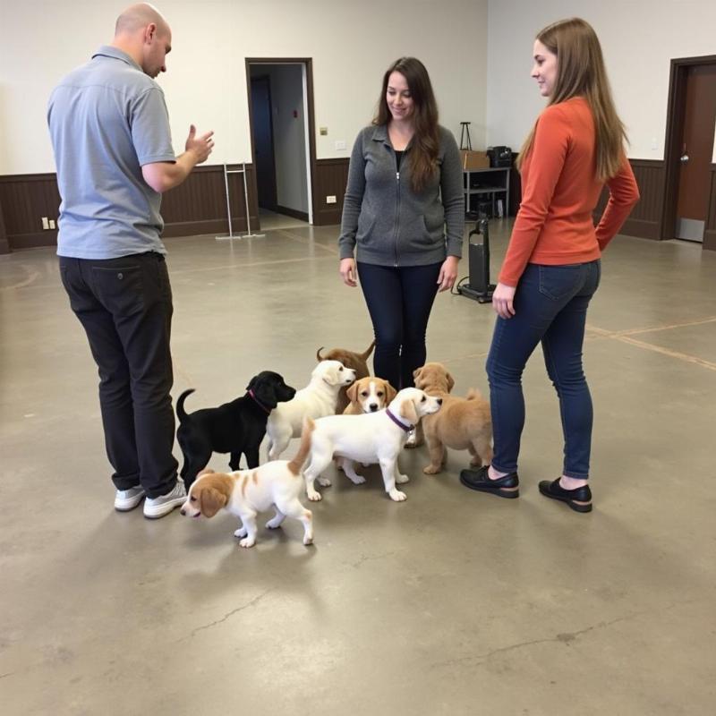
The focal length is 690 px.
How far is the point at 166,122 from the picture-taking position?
2.06m

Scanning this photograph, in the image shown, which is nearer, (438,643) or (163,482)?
(438,643)

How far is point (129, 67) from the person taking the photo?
6.79 feet

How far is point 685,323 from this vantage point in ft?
15.3

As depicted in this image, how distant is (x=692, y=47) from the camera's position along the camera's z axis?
23.9ft

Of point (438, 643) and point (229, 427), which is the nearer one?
point (438, 643)

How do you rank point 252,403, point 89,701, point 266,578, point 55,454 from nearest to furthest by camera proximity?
point 89,701
point 266,578
point 252,403
point 55,454

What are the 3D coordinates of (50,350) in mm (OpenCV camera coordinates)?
(-1995, -49, 4473)

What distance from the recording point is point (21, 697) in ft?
5.41

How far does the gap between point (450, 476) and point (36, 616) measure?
1.49 meters

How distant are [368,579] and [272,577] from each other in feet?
0.95

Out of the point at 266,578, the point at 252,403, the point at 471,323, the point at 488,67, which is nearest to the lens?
the point at 266,578

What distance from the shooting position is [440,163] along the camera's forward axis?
2.70 metres

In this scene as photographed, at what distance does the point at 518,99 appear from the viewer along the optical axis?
10.0 m

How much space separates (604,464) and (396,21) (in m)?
8.73

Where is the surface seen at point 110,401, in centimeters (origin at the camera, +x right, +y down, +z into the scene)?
(-85, 15, 237)

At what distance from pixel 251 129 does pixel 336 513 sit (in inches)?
314

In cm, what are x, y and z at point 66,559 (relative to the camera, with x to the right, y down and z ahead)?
(-94, 65, 221)

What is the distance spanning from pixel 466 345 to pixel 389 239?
5.73 feet

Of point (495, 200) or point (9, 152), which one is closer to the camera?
point (9, 152)

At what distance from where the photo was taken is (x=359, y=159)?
107 inches

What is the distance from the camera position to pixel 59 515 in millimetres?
2484

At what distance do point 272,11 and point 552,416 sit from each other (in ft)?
25.9
